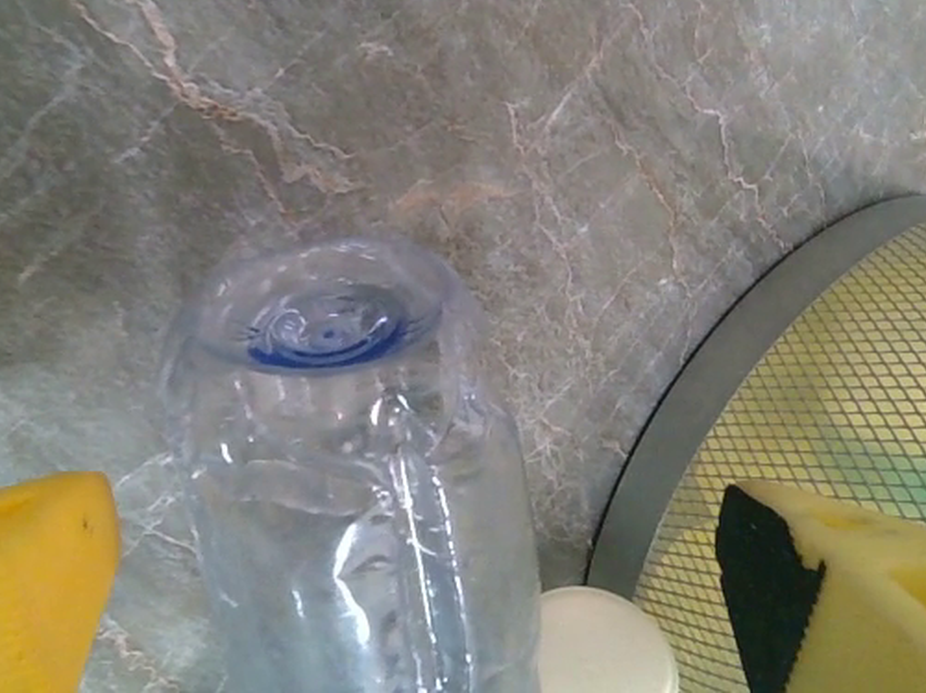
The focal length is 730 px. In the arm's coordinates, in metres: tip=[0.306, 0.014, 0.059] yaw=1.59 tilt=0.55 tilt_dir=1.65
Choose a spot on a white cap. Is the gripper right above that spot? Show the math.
White cap: at (601, 645)
Going straight down, the gripper lands at: (272, 351)
Gap right in the picture ≈ 0.060 m
Gap up in the picture ≈ -0.084 m
Picture right, in the arm's axes = (cos(yaw), sin(yaw)) = (cos(1.59), sin(1.59)) = (-0.019, 1.000)
Picture up, in the arm's axes = (-sin(yaw), cos(yaw)) = (-1.000, -0.019)
Move = gap right × picture right + gap up × picture up = 0.060 × (-0.019, 1.000) + (-0.084) × (-1.000, -0.019) = (0.083, 0.062) m
Target = tip + move = (0.306, 0.014) + (0.083, 0.062) = (0.389, 0.076) m
Distance to move = √(0.083² + 0.062²) = 0.104 m
Lined up (within 0.02 m)? 0.104 ≥ 0.02, so no
